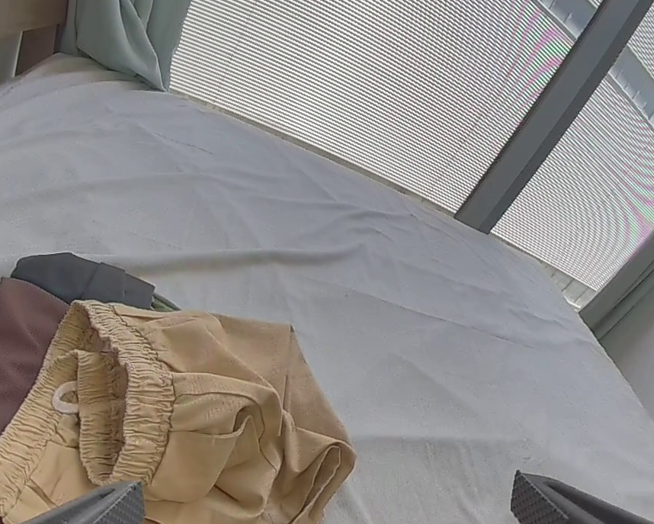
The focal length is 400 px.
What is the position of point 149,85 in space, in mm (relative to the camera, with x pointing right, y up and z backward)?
(-491, 498, -999)

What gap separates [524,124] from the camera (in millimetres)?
1431

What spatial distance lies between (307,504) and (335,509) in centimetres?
7.3

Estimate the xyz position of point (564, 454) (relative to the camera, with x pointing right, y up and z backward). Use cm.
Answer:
(43.5, -34.3, -60.4)

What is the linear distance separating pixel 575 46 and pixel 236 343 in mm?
1640

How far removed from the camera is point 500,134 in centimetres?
145.4

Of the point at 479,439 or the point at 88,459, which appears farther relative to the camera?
the point at 479,439

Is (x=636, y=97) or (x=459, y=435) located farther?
(x=636, y=97)

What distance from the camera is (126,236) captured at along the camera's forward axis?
0.503m

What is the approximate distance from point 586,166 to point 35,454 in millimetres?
1878

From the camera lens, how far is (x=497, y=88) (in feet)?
4.373

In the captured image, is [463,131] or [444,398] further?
[463,131]

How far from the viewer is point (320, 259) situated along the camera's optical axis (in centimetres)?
71.3

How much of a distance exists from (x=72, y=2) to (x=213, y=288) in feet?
3.077

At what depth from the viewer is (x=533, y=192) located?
150.5 centimetres

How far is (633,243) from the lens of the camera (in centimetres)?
176.5

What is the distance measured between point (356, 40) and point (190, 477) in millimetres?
1256

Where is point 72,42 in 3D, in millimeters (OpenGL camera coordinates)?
(-685, 607, -880)

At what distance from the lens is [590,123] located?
1.351 meters

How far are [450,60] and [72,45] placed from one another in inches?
45.94

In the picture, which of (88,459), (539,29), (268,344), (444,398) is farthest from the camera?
(539,29)

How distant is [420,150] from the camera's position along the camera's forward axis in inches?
56.46

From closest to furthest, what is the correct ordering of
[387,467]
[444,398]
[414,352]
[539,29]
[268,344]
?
[268,344], [387,467], [444,398], [414,352], [539,29]
